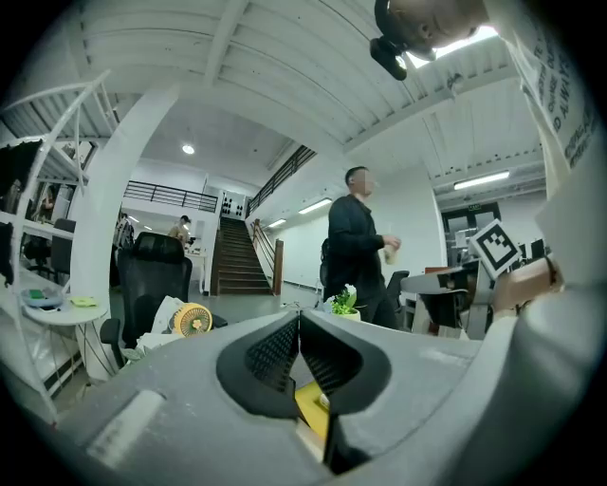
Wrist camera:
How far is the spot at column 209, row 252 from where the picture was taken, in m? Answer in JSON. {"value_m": 2.47}
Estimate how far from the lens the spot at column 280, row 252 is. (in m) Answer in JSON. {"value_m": 3.30}
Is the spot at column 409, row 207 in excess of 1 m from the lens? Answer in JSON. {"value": true}
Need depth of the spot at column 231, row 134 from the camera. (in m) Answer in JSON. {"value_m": 4.46}
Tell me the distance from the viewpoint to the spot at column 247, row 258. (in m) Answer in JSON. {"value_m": 3.94}
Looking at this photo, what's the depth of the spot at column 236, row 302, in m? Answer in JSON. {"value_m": 2.25}
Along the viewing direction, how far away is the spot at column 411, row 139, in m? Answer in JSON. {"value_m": 1.61}
